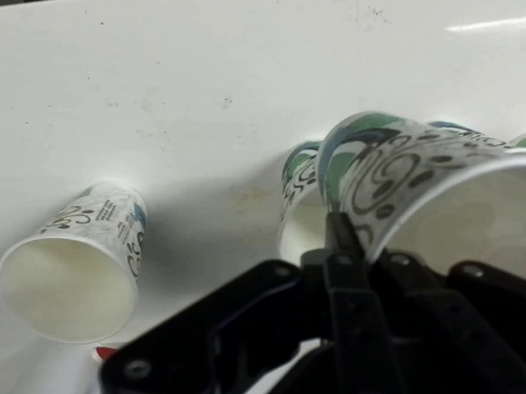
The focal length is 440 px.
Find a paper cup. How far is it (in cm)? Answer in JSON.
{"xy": [68, 269], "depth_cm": 31.4}
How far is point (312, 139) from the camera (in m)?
0.36
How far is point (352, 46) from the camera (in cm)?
33.1
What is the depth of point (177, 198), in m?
0.38
